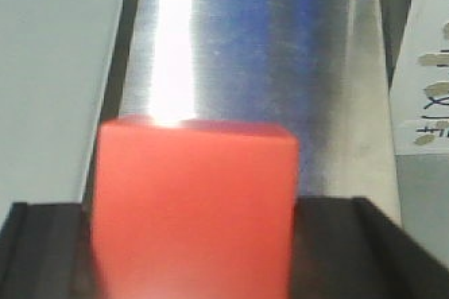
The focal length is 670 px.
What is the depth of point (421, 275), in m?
0.083
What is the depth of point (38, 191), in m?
0.306
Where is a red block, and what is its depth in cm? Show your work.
Position in the image: (193, 205)
Endpoints: (92, 221), (291, 233)
Size in the image = √((291 - 92)² + (233 - 221)²) = 199 px
Actual size ≈ 3.1 cm
Distance = focal length · actual size / size in the image = 670 · 3.1 / 199 = 10.4 cm
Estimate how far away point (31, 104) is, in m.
0.334
